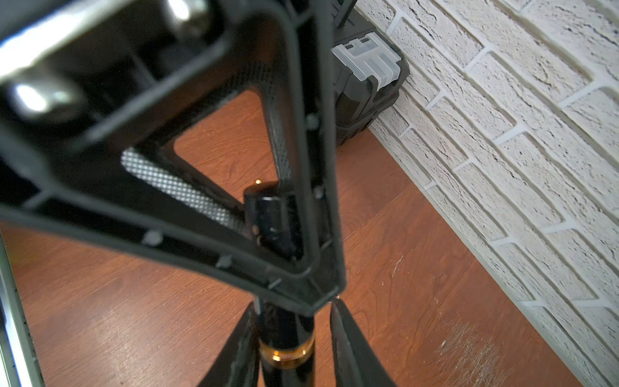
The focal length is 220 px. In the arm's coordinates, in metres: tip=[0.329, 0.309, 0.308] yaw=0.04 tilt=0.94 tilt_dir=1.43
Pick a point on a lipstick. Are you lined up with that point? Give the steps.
Lipstick: pixel (286, 352)
Where the gripper would land if lowered vertically: (302, 314)
Error right in the image ~ -0.009 m
Error up in the image ~ -0.010 m
Image right, in the arm's axes = (cos(yaw), sin(yaw)) = (cos(0.04), sin(0.04)) = (0.999, 0.040)
Image up, in the arm's axes = (-sin(yaw), cos(yaw)) = (-0.040, 0.999)
Move = error right * image right + error up * image up = -0.009 * (0.999, 0.040) + (-0.010) * (-0.040, 0.999) = (-0.009, -0.010) m
New position = tip + move = (0.329, 0.309) + (-0.009, -0.010) = (0.320, 0.299) m
Length of the move = sqrt((-0.009)**2 + (-0.010)**2) = 0.013 m
Lined up (within 0.02 m)? 0.013 < 0.02, so yes
